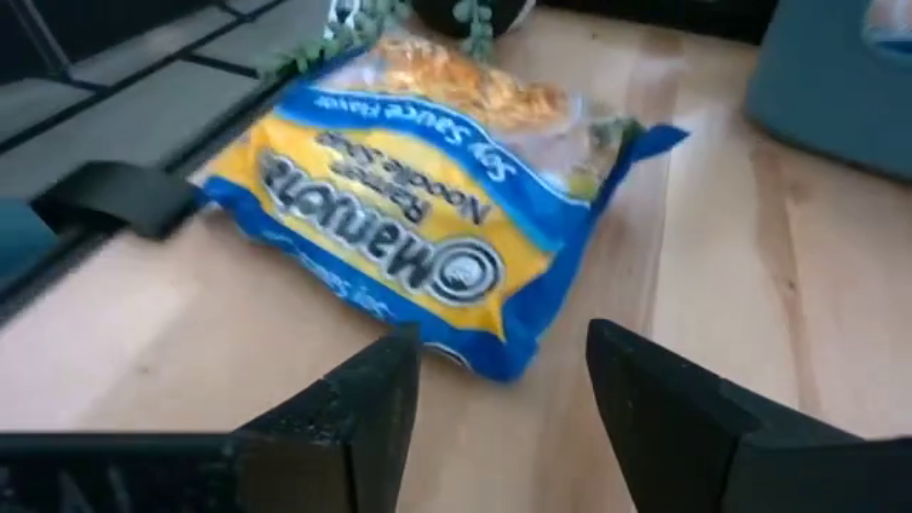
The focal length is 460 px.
The remaining forward travel before the fingers are even with the orange-and-yellow crinkly plastic Maruchan packet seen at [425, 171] is 5.0 cm.
In this image, the orange-and-yellow crinkly plastic Maruchan packet sits on the gripper's left.
